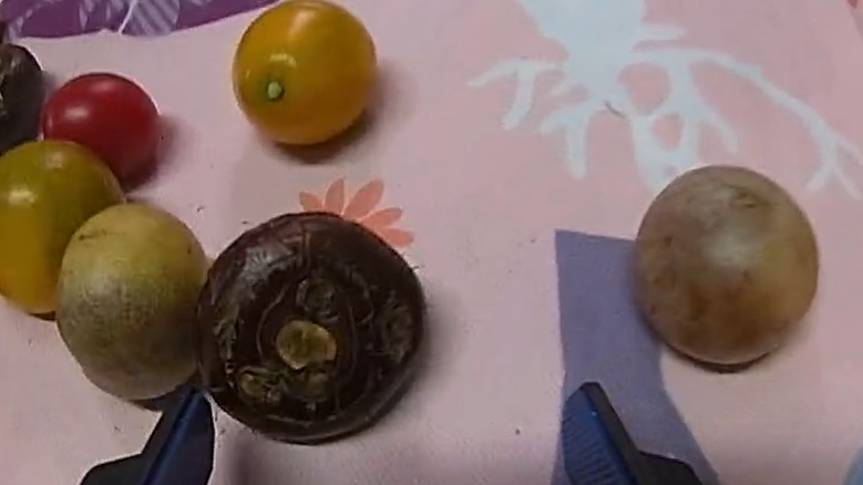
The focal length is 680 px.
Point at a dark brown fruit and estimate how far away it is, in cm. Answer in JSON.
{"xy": [311, 313], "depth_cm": 11.8}
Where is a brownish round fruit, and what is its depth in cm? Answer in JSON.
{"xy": [723, 244], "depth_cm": 11.7}
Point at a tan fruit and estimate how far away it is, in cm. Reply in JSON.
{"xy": [133, 264], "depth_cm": 11.9}
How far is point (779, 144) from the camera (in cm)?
15.9
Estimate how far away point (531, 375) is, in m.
0.136
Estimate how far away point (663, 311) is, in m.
0.126
